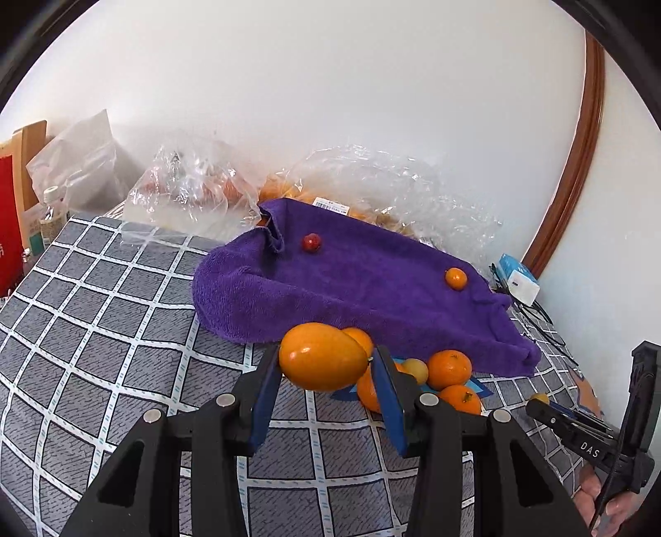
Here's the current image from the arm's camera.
- distance camera pixel (204, 92)
(in millimeters) No need to be exact.
- 333 mm
- Looking at this photo, is pixel (531, 238) farther from the camera than pixel (329, 330)? Write 1 for yes and 0 for no.
- 1
- What is the distance between the camera and pixel (413, 93)? (in millimeters) No need to be exact.
- 364 mm
- What's the depth to pixel (472, 362)? (in millimeters) No need to be exact.
- 218 mm
- Pixel (219, 419) — depth? (in millimeters) No need to be exact.
- 65 mm
- Pixel (444, 293) — depth? (in millimeters) No need to be exact.
- 335 mm
- What's the spatial distance between pixel (413, 93) and pixel (204, 92)? (in millimeters) No need to be exact.
- 400 mm
